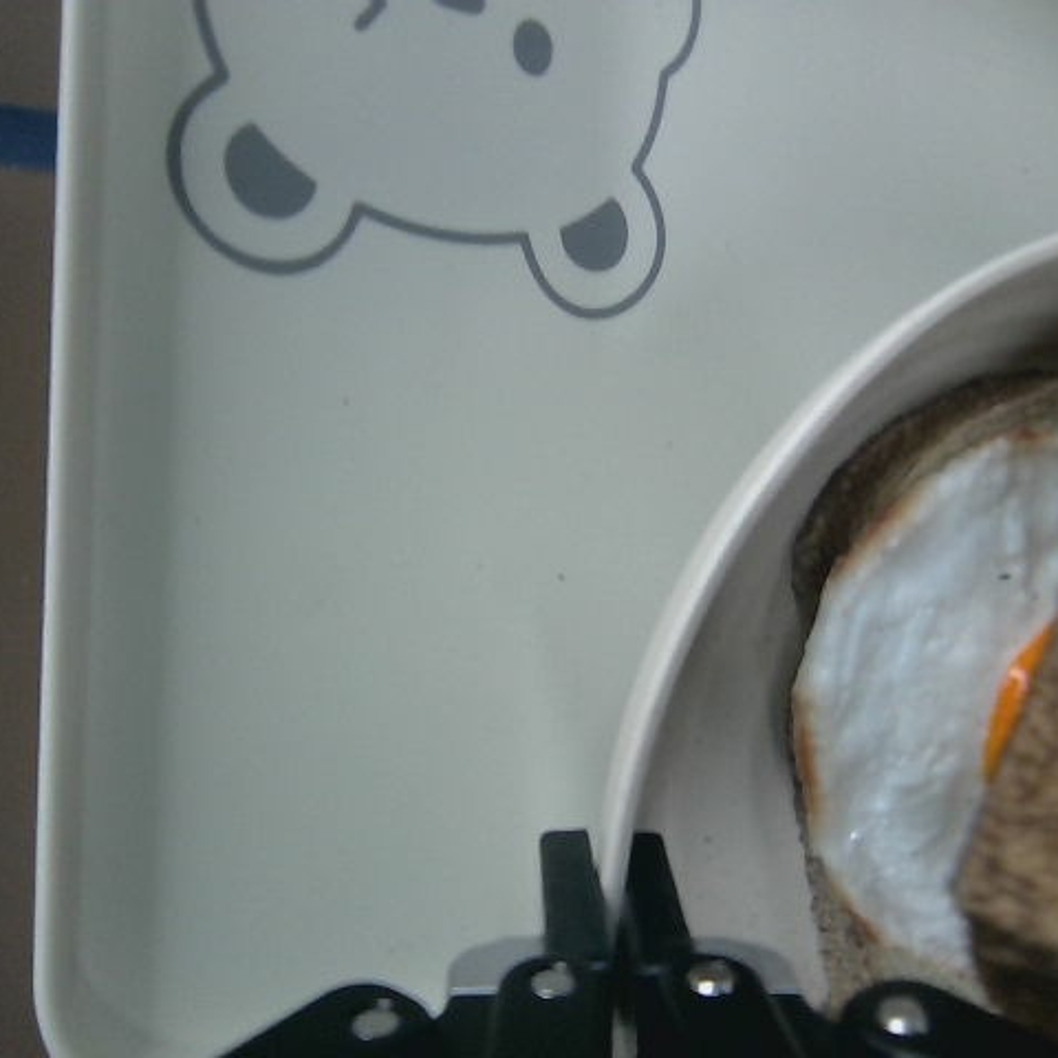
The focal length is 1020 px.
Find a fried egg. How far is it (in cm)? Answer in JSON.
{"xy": [942, 600], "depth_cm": 17.3}
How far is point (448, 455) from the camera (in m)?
0.210
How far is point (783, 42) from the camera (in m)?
0.239
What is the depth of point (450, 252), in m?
0.206
